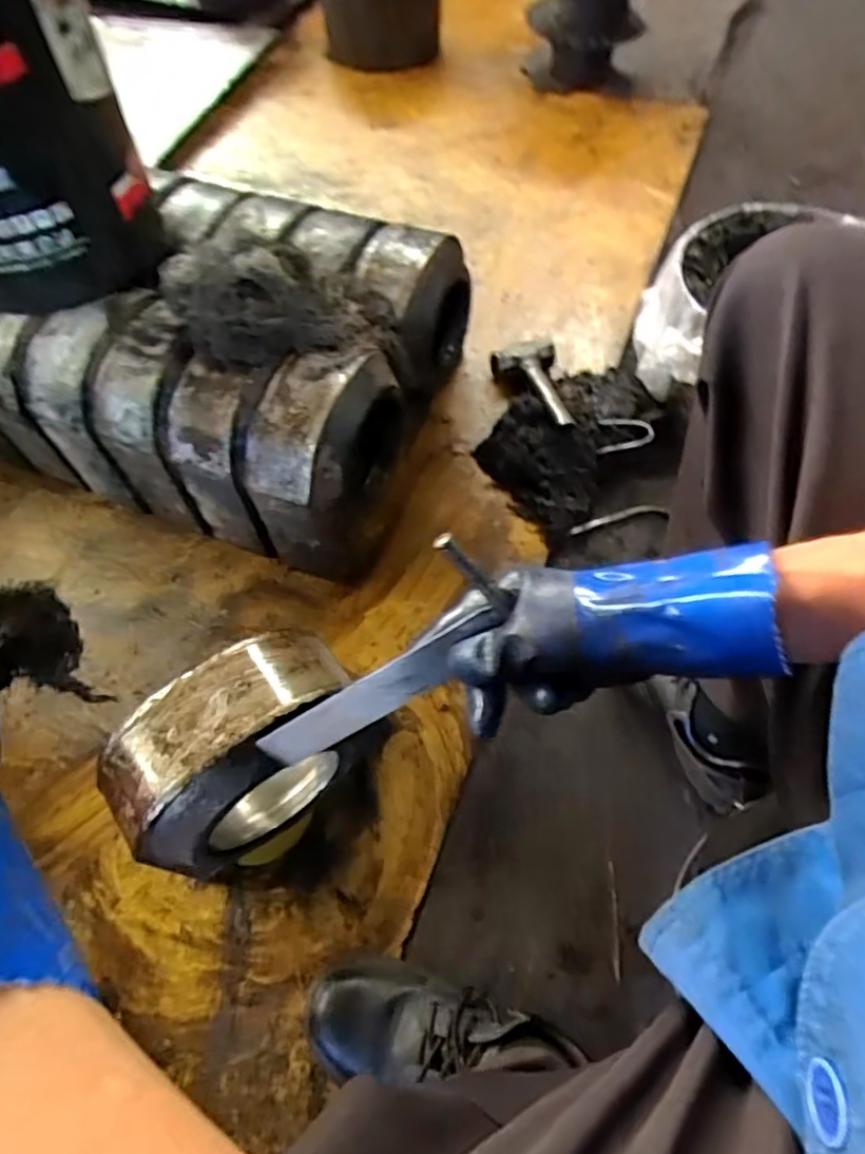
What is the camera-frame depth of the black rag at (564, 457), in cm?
92.4
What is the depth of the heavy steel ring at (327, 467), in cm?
78.5
